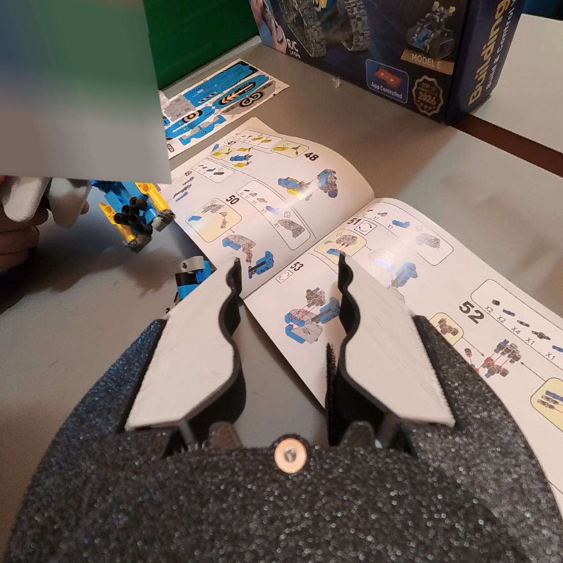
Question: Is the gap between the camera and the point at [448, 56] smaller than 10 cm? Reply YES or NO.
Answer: NO

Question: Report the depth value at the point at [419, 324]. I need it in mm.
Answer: It's roughly 86 mm from the lens.

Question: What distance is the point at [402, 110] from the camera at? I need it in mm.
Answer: 248 mm.

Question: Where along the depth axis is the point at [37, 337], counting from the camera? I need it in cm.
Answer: Approximately 22.5 cm.

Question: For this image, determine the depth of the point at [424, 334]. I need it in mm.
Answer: It's 82 mm away.

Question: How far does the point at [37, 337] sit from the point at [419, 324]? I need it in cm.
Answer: It's about 28.0 cm.

